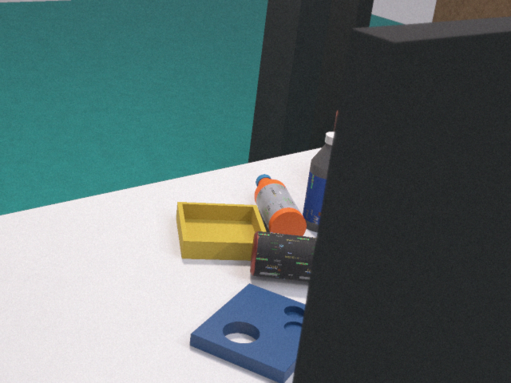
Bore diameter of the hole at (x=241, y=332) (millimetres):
48 millimetres
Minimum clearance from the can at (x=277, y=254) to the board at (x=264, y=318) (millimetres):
31 millimetres
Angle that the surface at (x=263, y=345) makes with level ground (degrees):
0 degrees
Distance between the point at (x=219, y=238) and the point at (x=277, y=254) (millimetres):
155 millimetres
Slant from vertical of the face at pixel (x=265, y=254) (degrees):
29 degrees
